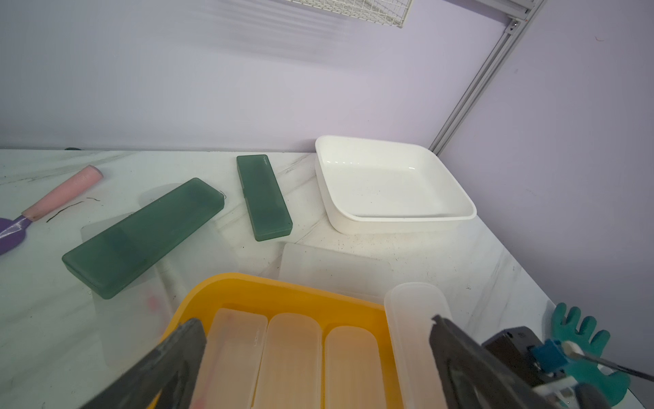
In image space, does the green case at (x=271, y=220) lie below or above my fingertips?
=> Above
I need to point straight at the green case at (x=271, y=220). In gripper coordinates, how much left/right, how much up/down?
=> Left by 92 millimeters; down by 129 millimeters
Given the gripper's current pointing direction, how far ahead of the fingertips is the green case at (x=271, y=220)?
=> 294 millimeters
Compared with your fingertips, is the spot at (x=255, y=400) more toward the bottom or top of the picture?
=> Bottom
